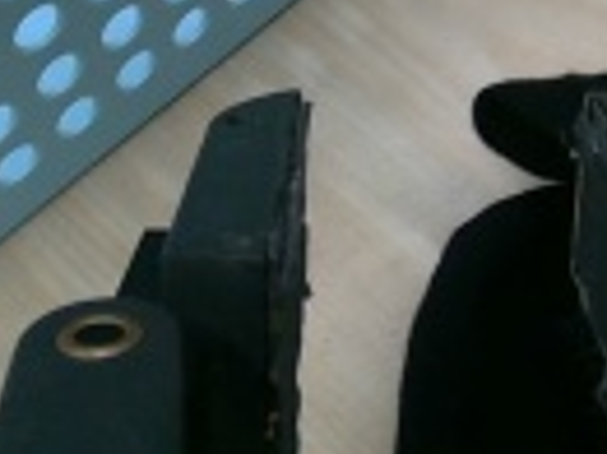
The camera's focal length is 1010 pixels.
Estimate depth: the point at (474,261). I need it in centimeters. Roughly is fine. 18 centimeters
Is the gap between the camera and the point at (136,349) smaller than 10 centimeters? yes
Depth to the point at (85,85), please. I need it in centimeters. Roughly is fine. 19 centimeters
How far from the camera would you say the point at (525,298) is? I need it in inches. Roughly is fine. 7 inches
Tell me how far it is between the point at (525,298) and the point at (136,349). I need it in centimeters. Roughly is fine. 12 centimeters
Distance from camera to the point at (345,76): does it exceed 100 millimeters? yes
